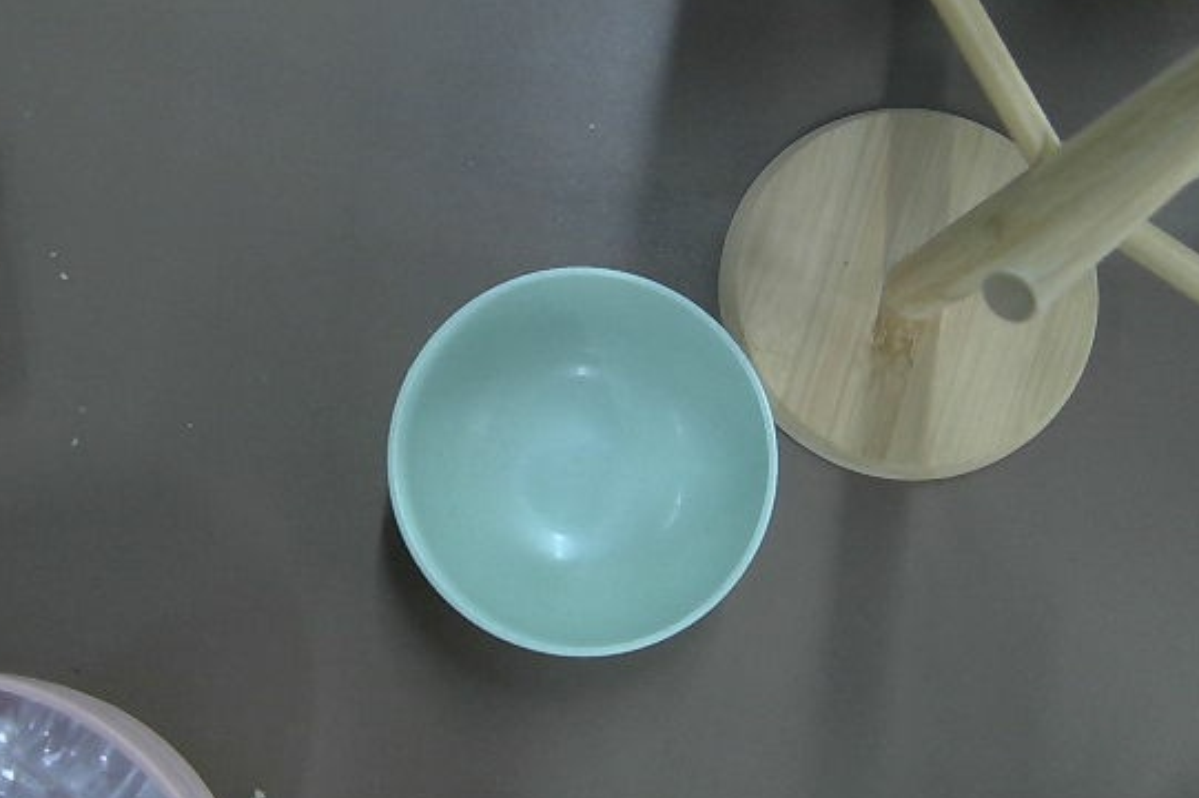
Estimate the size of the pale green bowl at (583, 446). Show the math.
True span ≈ 13.4 cm
Edge pixels: (388, 462), (776, 462)
Span in pixels = 776 - 388 = 388 px
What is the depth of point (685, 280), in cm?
41.9
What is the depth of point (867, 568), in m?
0.405
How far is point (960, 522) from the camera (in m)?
0.407
